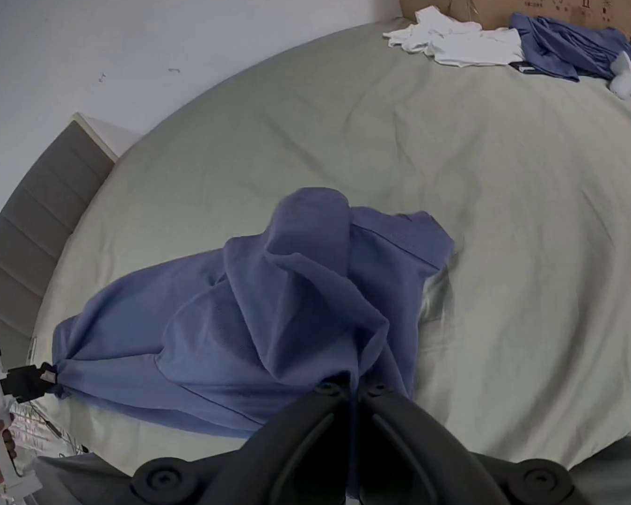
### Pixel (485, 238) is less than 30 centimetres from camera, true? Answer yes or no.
Yes

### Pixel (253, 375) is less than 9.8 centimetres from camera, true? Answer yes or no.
No

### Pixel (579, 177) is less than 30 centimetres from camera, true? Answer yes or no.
Yes

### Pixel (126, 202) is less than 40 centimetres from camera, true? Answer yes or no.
No

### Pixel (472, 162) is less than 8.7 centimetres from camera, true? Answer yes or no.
No

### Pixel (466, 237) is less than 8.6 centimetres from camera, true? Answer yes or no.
No

